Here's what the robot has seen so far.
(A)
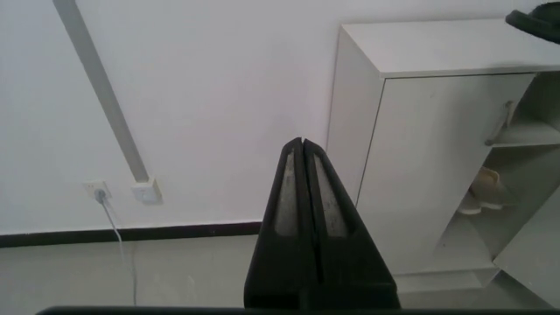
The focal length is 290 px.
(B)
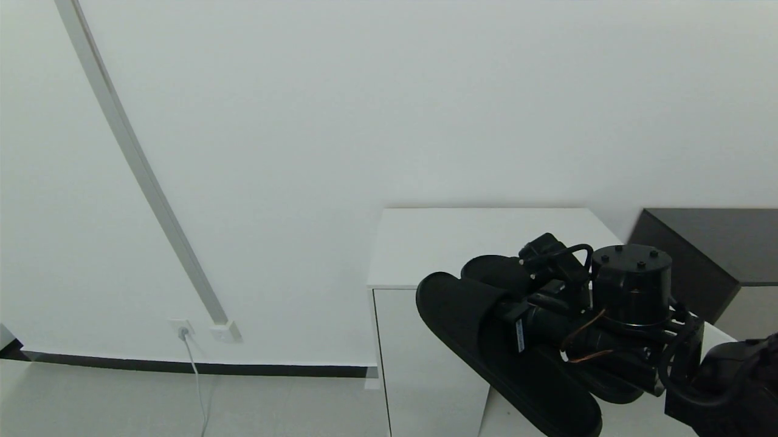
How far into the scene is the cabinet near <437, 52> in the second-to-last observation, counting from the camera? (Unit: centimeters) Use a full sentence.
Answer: The cabinet near <437, 52> in the second-to-last observation sits 44.5 cm from the camera.
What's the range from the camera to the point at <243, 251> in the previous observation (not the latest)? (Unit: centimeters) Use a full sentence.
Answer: The range from the camera to the point at <243, 251> in the previous observation (not the latest) is 101.8 cm.
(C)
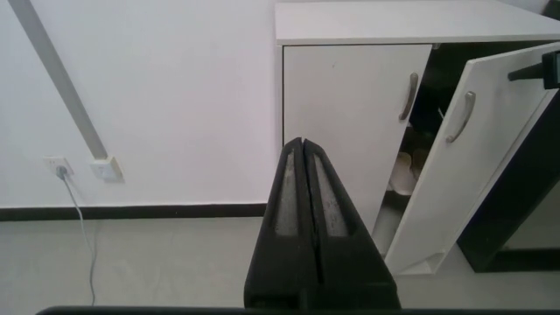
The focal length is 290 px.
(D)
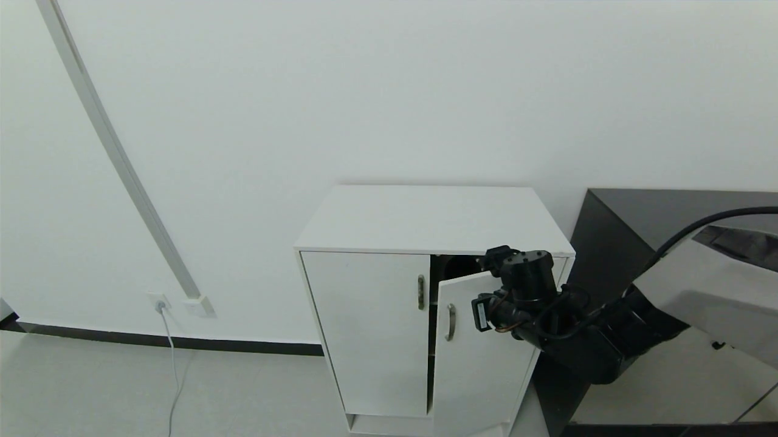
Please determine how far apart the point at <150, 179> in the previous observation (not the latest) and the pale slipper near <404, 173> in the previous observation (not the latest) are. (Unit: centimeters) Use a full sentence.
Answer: Measured point to point, the point at <150, 179> in the previous observation (not the latest) and the pale slipper near <404, 173> in the previous observation (not the latest) are 80.2 cm apart.
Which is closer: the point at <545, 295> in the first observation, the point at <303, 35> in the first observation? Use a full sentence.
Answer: The nearer to the camera, of the point at <545, 295> in the first observation and the point at <303, 35> in the first observation, is the point at <303, 35> in the first observation.
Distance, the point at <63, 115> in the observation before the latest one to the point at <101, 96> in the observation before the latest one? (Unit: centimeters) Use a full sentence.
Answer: Going straight from the point at <63, 115> in the observation before the latest one to the point at <101, 96> in the observation before the latest one covers 14.3 cm.
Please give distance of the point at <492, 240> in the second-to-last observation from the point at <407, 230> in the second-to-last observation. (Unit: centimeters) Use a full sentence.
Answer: The Euclidean distance from the point at <492, 240> in the second-to-last observation to the point at <407, 230> in the second-to-last observation measures 34.8 cm.
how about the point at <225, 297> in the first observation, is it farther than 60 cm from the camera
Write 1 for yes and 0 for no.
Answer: 1
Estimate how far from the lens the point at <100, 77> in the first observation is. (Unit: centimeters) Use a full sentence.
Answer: Measured from the camera, the point at <100, 77> in the first observation is 66.0 cm away.
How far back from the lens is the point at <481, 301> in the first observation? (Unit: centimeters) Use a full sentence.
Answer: The distance between the lens and the point at <481, 301> in the first observation is 89.3 cm.
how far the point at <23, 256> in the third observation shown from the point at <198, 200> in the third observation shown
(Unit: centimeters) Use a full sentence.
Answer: Between the point at <23, 256> in the third observation shown and the point at <198, 200> in the third observation shown, the distance is 61.9 cm.
